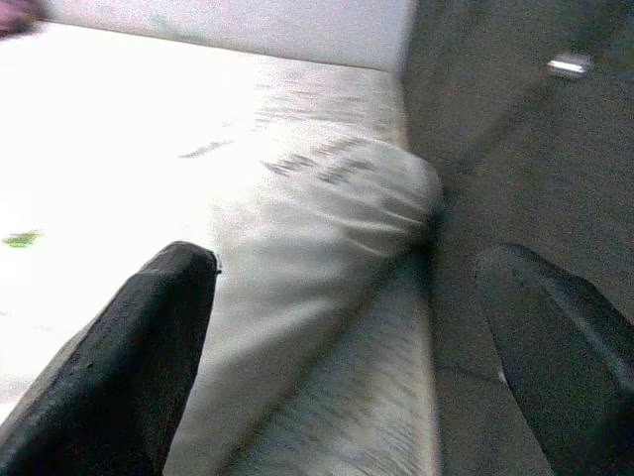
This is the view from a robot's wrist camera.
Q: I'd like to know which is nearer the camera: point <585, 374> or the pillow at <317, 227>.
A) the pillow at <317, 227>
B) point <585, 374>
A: B
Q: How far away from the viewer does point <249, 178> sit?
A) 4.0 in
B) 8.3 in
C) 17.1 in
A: C
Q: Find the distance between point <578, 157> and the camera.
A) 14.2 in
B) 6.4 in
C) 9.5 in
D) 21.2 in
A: C
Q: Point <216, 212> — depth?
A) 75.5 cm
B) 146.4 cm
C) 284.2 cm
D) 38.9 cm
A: D
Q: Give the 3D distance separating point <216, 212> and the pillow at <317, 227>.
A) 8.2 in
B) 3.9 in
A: B
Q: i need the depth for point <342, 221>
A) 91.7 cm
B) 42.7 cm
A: B
